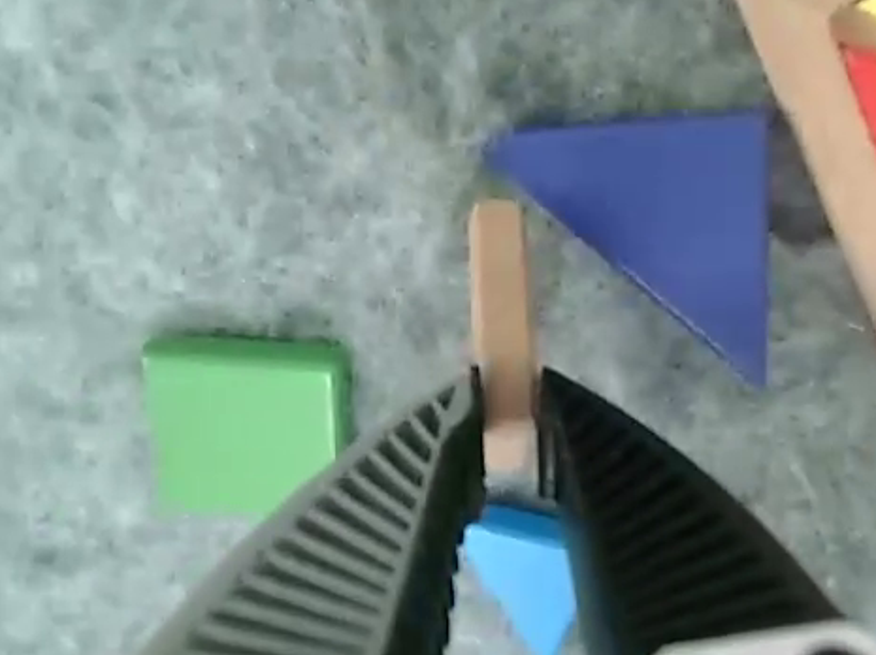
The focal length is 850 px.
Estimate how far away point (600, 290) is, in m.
0.142
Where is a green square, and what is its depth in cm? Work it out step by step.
Location: (247, 415)
Opposite edges: (151, 426), (349, 426)
Apparent size = 349 - 151 = 198 px
Real size ≈ 3.4 cm
Depth = focal length × real size / apparent size = 850 × 3.4 / 198 = 14.6 cm
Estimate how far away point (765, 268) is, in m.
0.132
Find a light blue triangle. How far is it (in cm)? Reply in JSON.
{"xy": [515, 546], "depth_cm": 15.7}
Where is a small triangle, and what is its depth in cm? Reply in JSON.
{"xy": [665, 194], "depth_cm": 12.5}
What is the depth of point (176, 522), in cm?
16.5
